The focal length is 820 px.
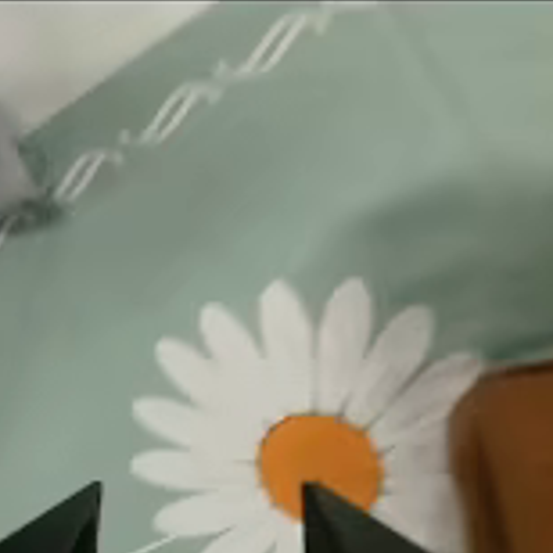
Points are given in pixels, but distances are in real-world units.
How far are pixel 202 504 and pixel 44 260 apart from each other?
99 millimetres

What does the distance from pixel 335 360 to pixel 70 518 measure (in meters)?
0.12

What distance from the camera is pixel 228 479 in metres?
0.27

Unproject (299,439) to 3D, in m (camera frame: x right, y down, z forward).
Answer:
(0.008, 0.053, 0.265)

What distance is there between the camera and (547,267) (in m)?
0.24

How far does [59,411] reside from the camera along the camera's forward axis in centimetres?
27.8

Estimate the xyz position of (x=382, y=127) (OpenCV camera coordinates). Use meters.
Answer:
(0.030, -0.042, 0.244)

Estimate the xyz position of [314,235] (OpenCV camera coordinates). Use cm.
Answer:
(1.1, -1.2, 25.3)

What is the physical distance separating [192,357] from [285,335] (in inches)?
1.26

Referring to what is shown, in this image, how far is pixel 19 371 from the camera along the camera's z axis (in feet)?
0.91

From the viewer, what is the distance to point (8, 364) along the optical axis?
0.28 metres

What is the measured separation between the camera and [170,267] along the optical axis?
0.862ft

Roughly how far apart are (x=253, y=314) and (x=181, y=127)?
0.06 metres

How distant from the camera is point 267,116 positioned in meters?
0.25

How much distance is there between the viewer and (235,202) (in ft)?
0.84

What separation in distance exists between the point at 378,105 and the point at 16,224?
12.2cm

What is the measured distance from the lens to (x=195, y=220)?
25.8cm

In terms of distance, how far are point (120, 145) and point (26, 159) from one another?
0.03m
